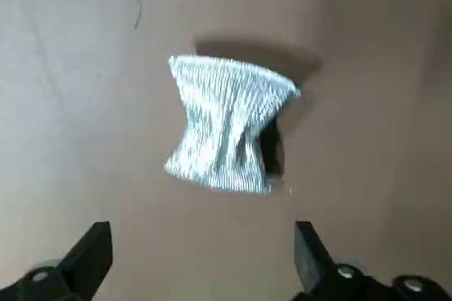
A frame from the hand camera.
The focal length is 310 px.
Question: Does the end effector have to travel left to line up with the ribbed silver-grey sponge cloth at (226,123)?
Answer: No

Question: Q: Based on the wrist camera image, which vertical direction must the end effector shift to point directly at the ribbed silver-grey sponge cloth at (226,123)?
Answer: Up

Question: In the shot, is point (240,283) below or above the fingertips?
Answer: Below

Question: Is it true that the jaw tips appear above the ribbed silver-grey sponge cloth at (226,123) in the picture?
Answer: No

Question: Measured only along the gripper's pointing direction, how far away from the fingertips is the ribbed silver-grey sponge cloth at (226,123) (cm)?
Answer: Roughly 7.6 centimetres

